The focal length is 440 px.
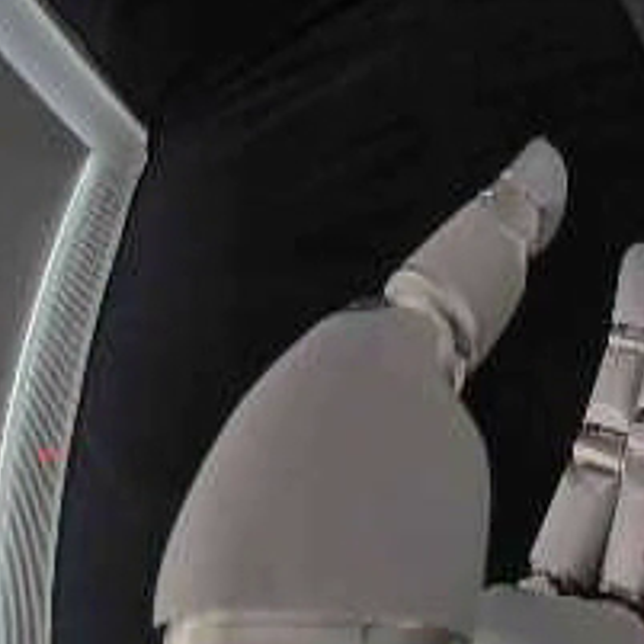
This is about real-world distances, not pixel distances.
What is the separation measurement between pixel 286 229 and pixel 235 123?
615 millimetres

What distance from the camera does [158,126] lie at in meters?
2.077

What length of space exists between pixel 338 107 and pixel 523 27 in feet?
1.879

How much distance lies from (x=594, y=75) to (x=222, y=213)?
1123 millimetres

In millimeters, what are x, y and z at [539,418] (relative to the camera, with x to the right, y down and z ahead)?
(362, 133, 676)

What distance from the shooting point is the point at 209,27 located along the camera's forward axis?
5.494 feet

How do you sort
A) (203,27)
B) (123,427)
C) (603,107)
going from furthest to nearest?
(203,27)
(123,427)
(603,107)

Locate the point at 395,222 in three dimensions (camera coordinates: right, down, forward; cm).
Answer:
(16.3, -18.2, 100.3)

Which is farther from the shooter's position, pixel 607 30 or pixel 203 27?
pixel 203 27

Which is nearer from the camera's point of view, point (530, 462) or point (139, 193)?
point (530, 462)

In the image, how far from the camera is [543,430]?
661mm

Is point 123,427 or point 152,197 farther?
point 152,197

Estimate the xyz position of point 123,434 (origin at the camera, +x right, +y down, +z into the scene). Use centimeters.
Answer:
(-62.9, 25.8, 134.9)

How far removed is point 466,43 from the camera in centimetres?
111.8

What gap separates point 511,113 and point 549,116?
9.5cm

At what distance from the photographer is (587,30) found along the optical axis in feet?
2.970

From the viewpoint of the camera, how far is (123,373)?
4.794ft

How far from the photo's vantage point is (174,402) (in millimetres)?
1241

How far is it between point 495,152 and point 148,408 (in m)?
1.097

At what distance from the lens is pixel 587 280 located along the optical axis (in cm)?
70.7

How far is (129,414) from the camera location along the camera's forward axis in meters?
1.359

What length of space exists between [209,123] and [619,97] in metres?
1.488

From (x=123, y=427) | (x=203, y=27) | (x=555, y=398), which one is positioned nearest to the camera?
(x=555, y=398)
